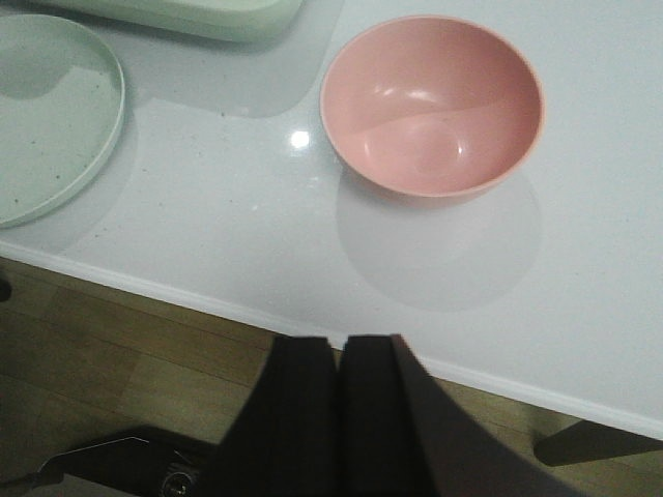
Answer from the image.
camera distance difference the spot at (204, 386) vs the spot at (350, 474): 1.009 m.
the spot at (335, 412) depth value: 0.086 m.
camera depth of the spot at (111, 383): 1.100 m.
camera proximity the spot at (229, 338) vs the spot at (393, 225): The spot at (393, 225).
the spot at (628, 168) camera range: 0.353 m.
Euclidean the spot at (350, 474)–the spot at (393, 225): 0.278 m.
